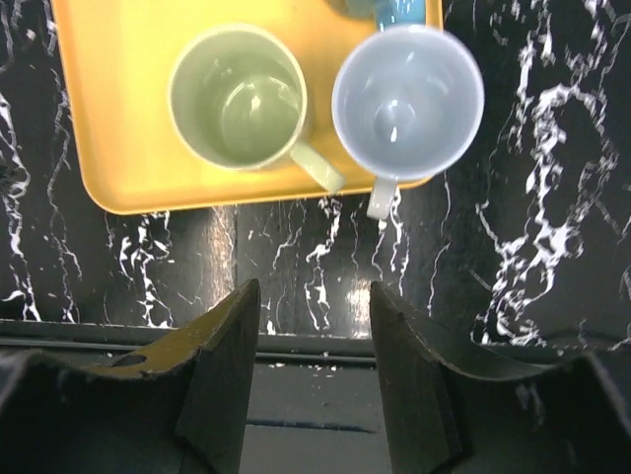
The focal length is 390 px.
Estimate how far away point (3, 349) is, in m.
0.37
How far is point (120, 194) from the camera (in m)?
0.34
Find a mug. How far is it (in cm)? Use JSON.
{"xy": [408, 98], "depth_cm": 27.8}
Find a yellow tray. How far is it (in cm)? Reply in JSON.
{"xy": [121, 46], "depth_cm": 32.1}
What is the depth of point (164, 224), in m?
0.34
